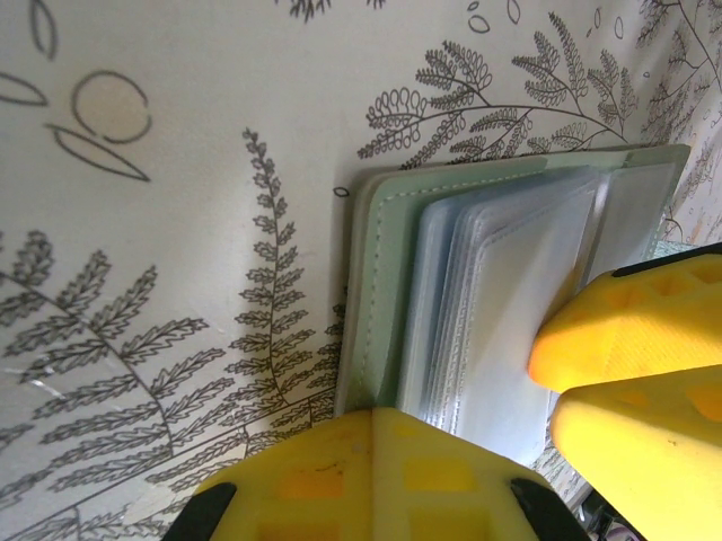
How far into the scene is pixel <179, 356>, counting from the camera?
~6.2cm.
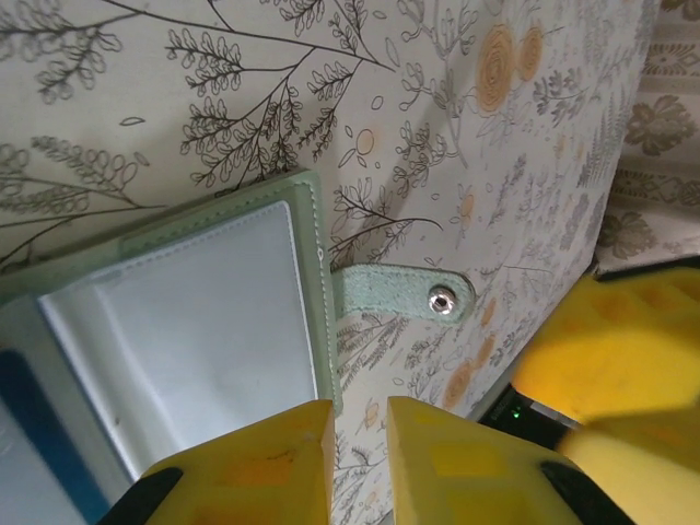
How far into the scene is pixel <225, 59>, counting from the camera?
~10.1cm.
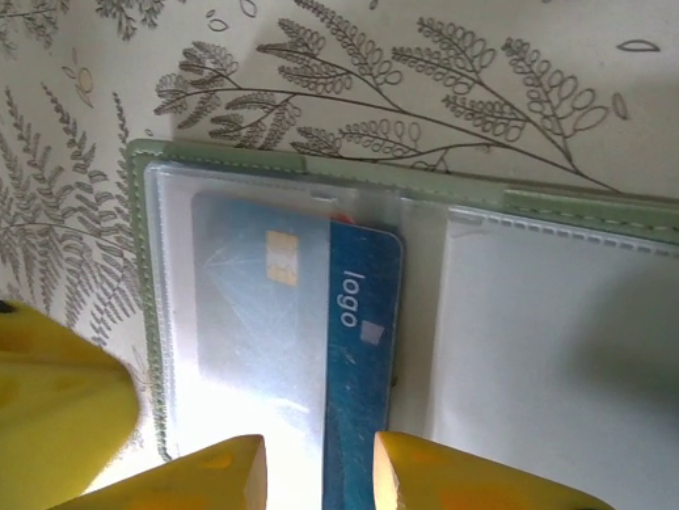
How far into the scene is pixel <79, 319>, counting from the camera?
~19.4cm.
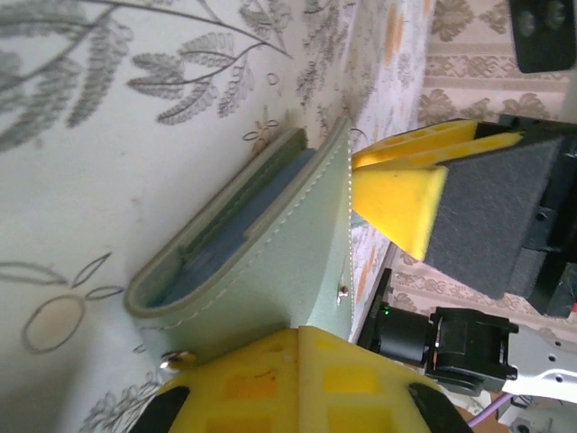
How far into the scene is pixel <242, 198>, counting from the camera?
~8.6cm.
